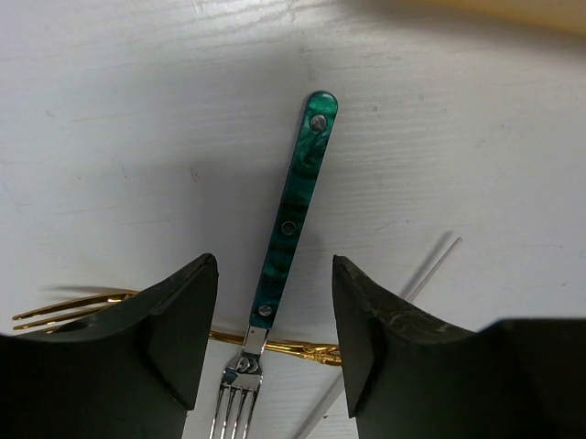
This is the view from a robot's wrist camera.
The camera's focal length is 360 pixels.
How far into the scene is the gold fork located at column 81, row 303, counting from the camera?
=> 18.3 cm
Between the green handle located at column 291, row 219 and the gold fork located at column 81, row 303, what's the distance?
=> 11.9 cm
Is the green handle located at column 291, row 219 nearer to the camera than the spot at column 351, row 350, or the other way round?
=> the spot at column 351, row 350
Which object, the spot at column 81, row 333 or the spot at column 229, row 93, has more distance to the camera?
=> the spot at column 229, row 93
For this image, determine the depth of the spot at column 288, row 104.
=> 14.3 cm
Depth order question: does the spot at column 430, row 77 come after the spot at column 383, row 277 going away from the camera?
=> no
